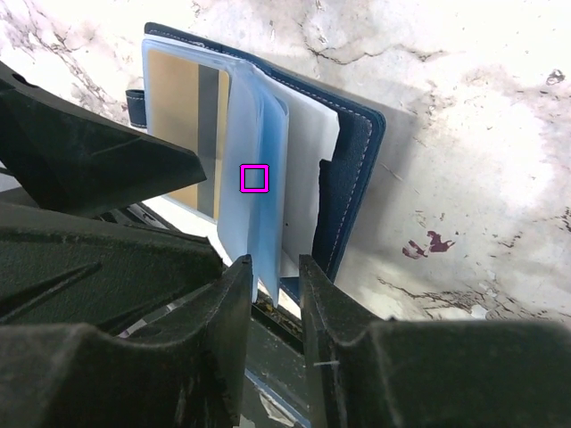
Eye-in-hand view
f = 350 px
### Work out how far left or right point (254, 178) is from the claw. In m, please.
0.008 m to the left

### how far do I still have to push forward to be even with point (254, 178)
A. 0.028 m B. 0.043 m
A

